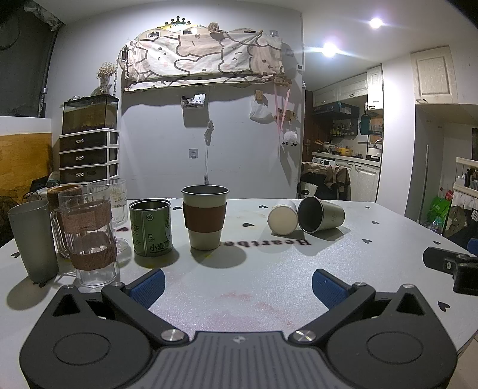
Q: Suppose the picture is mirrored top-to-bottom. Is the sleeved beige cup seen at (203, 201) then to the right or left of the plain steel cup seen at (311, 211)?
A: left
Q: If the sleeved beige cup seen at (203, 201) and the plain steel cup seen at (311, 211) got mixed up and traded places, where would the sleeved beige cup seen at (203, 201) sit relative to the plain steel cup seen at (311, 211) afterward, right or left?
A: right
